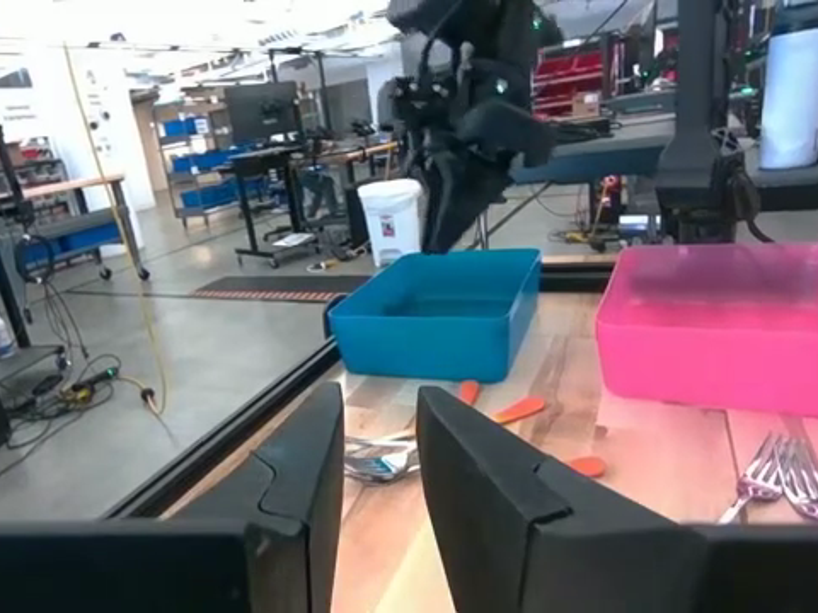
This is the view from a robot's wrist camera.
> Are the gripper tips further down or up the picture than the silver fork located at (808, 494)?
Up.
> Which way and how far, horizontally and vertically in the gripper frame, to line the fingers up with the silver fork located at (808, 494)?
27.4 cm to the right and 15.8 cm down.
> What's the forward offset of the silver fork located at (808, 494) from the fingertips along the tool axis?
17.4 cm.
